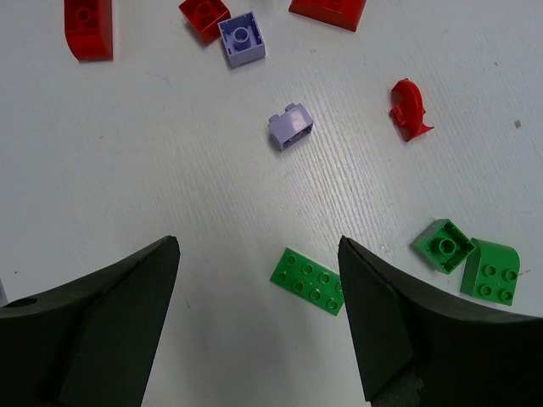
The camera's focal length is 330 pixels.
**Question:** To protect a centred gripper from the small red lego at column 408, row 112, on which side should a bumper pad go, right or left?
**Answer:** Right.

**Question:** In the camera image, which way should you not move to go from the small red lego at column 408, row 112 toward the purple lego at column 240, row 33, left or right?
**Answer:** Right.

